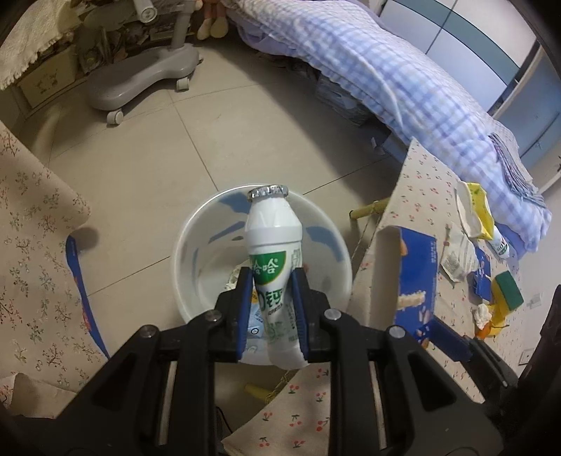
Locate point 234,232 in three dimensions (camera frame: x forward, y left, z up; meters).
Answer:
(0.320, 0.056, -0.017)

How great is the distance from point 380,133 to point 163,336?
106.0 cm

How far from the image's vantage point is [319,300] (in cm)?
8.9

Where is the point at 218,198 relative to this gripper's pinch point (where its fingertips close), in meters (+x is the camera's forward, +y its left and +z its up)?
(0.081, 0.053, 0.057)

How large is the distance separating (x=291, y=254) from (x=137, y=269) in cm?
47.3

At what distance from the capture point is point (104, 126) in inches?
23.07

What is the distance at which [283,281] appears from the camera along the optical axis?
0.111 m

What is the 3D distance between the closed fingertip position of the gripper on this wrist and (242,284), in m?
0.034

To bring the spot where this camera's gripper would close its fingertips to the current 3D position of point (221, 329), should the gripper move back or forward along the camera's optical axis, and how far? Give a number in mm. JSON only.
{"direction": "back", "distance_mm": 60}

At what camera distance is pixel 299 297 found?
9.1 cm

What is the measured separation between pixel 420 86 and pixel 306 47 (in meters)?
0.412

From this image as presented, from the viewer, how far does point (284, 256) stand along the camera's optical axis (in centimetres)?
11.3

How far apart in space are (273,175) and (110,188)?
501 mm

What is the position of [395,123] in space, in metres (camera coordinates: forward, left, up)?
(0.474, -0.337, 0.263)

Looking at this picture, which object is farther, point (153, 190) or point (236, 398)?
point (153, 190)

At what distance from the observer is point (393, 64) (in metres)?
0.406

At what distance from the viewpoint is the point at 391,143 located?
0.787 metres

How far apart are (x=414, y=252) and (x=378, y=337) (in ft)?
0.253

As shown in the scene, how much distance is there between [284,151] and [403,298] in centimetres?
63.9

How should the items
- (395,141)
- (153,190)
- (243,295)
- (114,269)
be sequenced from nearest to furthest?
(243,295) → (114,269) → (153,190) → (395,141)

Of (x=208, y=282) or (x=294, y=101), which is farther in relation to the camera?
(x=294, y=101)

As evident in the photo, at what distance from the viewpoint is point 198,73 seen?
0.814 meters

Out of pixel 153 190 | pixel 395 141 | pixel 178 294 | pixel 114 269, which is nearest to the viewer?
pixel 178 294

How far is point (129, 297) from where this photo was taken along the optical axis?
15.87 inches

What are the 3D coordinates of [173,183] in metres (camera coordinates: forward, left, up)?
(0.551, 0.275, 0.103)

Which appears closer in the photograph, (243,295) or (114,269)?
(243,295)

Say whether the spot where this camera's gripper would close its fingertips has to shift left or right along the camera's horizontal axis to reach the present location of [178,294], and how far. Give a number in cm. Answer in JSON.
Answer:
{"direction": "left", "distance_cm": 7.9}
